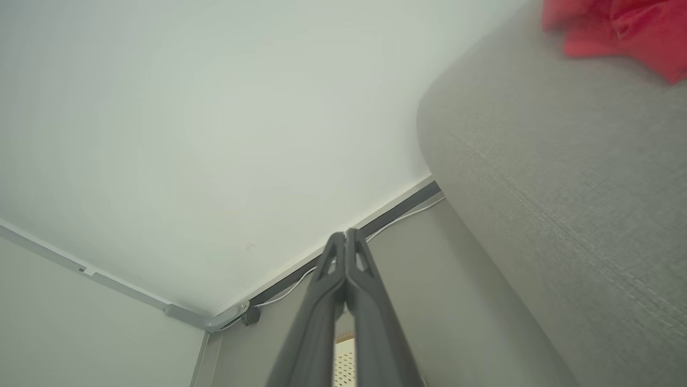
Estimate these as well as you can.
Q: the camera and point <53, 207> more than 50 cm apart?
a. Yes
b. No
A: a
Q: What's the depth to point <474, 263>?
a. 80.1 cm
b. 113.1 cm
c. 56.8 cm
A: c
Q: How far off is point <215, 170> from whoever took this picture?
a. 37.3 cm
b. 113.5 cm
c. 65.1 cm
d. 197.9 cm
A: c
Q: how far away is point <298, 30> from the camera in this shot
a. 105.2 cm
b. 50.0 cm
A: b
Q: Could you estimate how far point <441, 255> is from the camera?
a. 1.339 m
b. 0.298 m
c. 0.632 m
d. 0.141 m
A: c
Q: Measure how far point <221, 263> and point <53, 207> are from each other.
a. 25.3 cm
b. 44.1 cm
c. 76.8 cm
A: b
